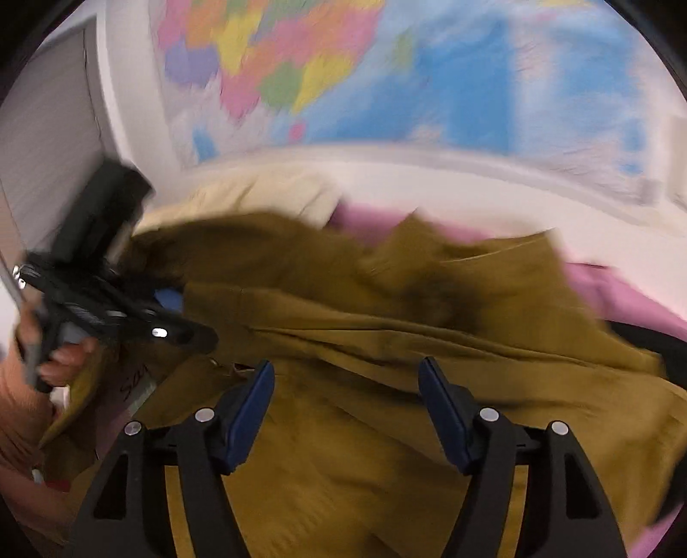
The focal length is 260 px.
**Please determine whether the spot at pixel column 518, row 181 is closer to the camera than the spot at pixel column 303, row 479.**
no

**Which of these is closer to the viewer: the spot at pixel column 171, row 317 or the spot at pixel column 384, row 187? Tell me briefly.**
The spot at pixel column 171, row 317 is nearer.

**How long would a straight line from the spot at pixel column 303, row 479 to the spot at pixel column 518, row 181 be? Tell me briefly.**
Close to 31.4 cm.

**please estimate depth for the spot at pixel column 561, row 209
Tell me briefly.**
The depth is 17.7 cm.

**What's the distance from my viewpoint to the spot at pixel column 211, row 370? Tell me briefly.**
Its depth is about 22.4 cm.

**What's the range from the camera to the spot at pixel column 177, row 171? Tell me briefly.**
Its depth is about 57.7 cm.

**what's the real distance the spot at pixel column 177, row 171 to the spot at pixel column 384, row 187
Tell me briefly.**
I get 62.8 cm.

